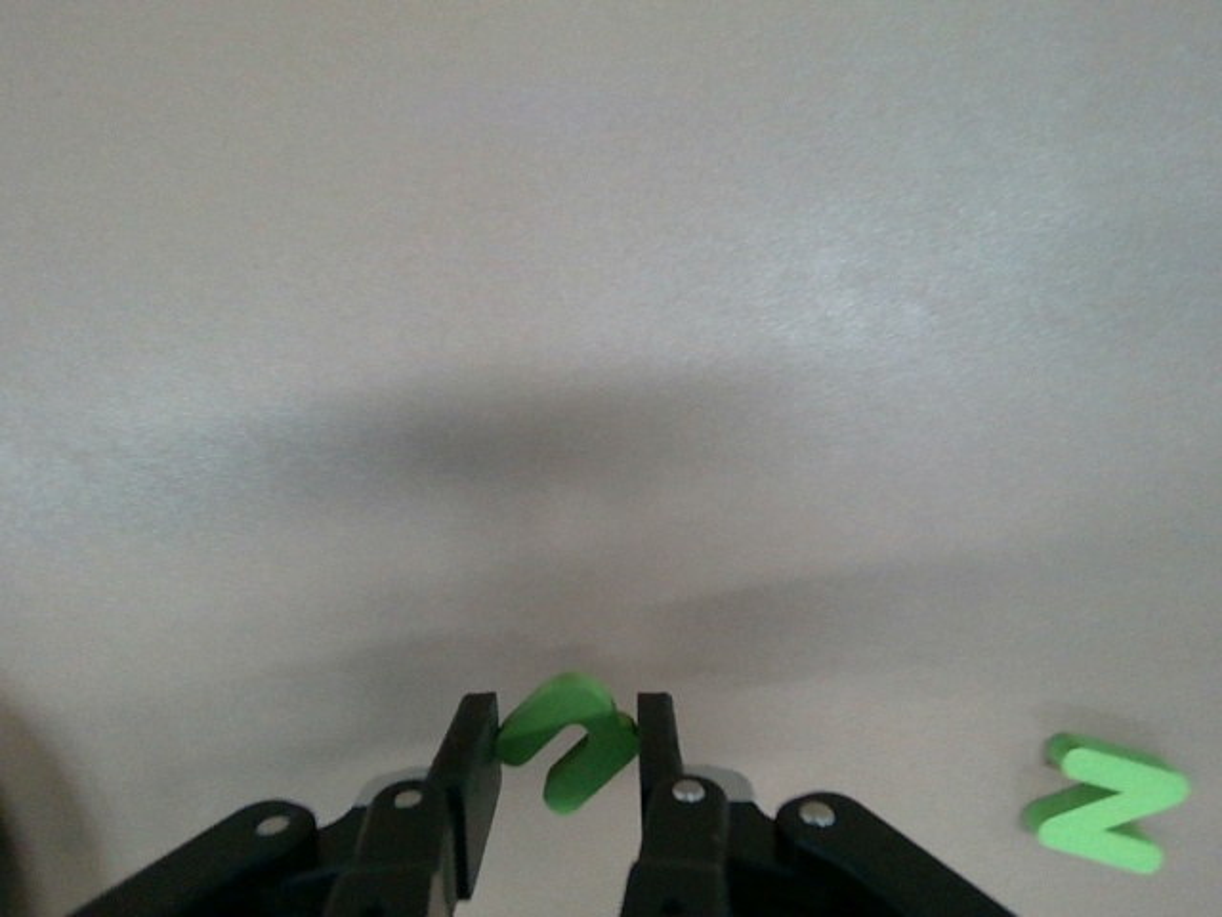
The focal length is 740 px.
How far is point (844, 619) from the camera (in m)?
0.198
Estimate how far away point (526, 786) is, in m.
0.213
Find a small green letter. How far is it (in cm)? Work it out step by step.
Position in the image: (575, 755)
Endpoints: (526, 697), (608, 780)
Span in pixels = sqrt((608 - 526)^2 + (780 - 697)^2) = 117 px
Real span ≈ 2.2 cm
Depth = focal length * real span / span in pixels = 740 * 2.2 / 117 = 13.9 cm
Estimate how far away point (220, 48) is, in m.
0.194
